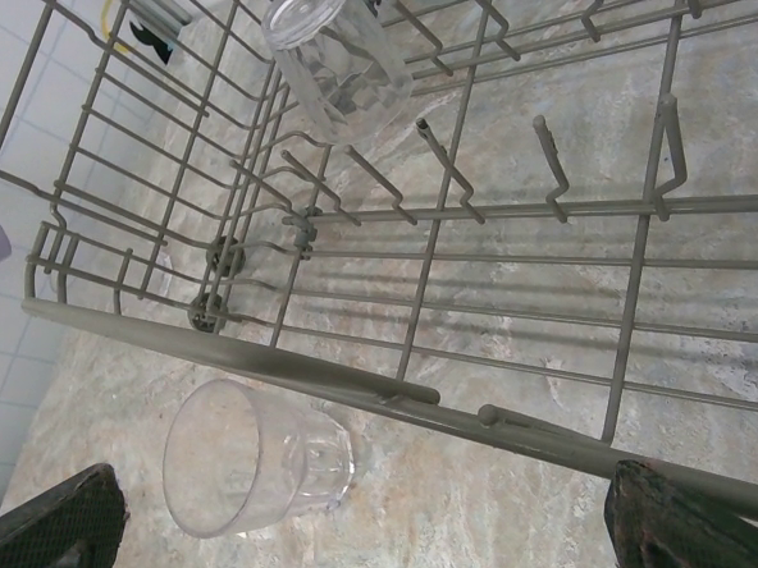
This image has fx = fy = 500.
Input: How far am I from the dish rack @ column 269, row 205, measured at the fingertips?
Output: 34.0 centimetres
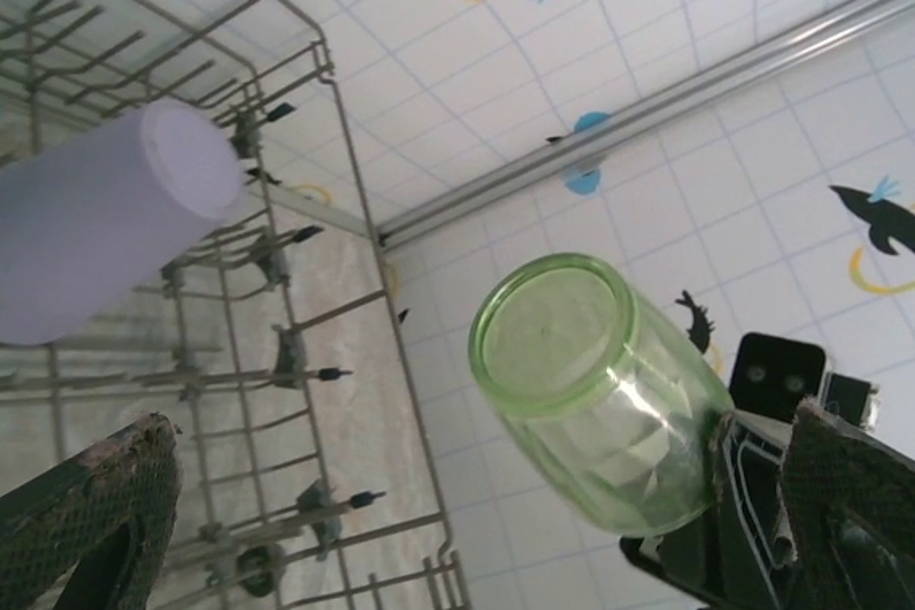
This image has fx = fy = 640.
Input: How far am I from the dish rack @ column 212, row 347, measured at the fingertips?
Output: 44.0 centimetres
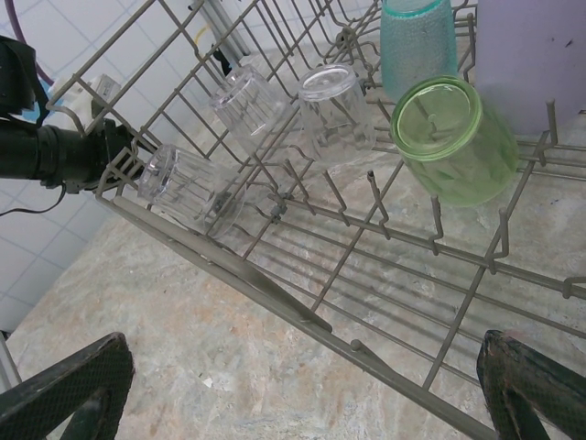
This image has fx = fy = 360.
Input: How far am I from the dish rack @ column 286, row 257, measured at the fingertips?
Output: 30.8 centimetres
